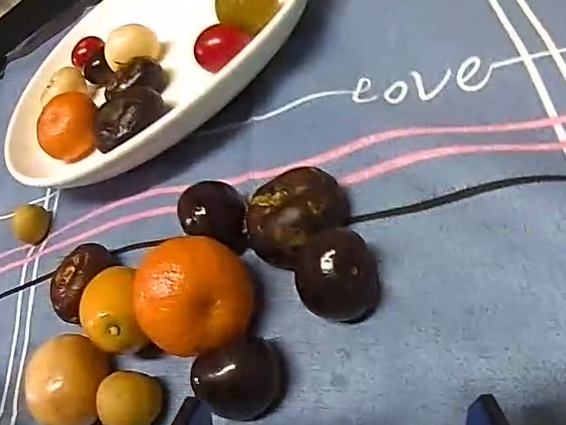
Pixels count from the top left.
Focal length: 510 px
[INFO] the orange at pixel (193, 290) physical width: 4.5 cm
[INFO] the orange at pixel (193, 290) depth (from camera): 17.5 cm
[INFO] Distance (the dark fruit at pixel (300, 203), the tan oval fruit at pixel (64, 372)): 12.3 cm
